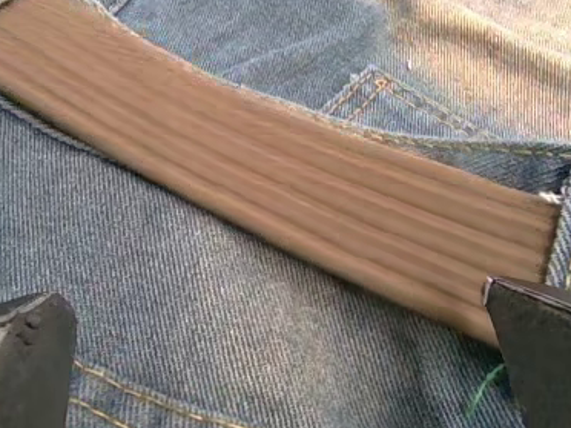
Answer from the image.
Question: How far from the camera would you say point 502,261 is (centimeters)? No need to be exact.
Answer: around 12 cm

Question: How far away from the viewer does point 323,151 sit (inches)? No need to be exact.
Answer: around 5 in

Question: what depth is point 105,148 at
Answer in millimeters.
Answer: around 133 mm

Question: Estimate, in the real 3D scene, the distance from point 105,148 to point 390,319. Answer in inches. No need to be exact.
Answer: around 3 in

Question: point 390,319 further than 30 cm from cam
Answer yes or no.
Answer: no

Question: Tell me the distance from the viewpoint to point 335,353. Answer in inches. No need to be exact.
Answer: around 5 in

